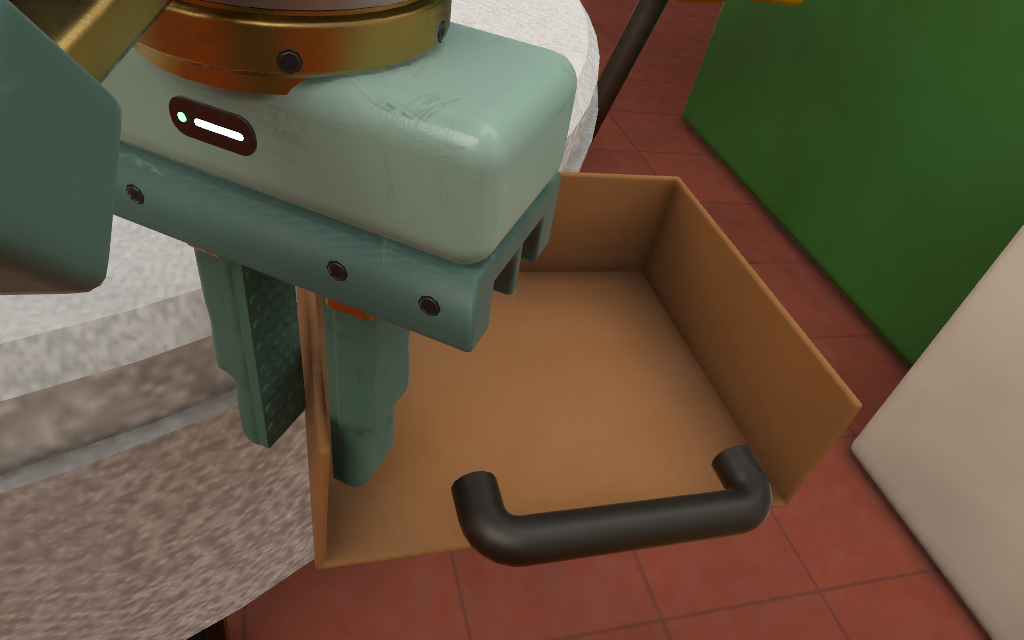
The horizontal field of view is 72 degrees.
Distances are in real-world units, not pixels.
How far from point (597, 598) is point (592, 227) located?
0.89 metres

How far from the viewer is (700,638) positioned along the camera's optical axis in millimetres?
1076

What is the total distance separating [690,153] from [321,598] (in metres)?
1.90

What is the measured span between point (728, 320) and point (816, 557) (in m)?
1.10

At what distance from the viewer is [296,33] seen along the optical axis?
11.2cm

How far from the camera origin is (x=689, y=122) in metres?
2.54

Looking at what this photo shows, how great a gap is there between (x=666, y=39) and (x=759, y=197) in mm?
1456

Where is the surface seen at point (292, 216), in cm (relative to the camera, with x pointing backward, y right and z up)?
(-13.8, -4.3, 2.0)

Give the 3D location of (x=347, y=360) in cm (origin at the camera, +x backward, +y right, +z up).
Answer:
(-17.8, -4.1, -1.0)

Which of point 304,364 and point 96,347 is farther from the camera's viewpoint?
point 96,347

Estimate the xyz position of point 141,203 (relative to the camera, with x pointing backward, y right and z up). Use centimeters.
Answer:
(-15.4, -8.0, 2.5)

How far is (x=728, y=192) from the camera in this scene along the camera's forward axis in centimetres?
223.2

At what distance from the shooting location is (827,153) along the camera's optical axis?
1.91 meters

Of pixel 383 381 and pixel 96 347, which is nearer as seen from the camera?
pixel 383 381

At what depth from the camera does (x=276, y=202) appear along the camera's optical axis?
5.46 inches

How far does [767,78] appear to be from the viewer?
7.004ft

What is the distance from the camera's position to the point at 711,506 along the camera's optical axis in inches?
8.41

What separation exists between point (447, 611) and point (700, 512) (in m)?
0.91

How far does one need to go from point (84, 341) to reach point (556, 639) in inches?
35.64

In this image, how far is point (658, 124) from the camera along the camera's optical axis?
8.308 ft

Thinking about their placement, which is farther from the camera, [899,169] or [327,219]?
[899,169]

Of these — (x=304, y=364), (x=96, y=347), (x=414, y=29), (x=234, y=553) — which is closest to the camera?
(x=414, y=29)

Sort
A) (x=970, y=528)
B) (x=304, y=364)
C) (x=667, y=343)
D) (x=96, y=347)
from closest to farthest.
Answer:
1. (x=304, y=364)
2. (x=96, y=347)
3. (x=667, y=343)
4. (x=970, y=528)
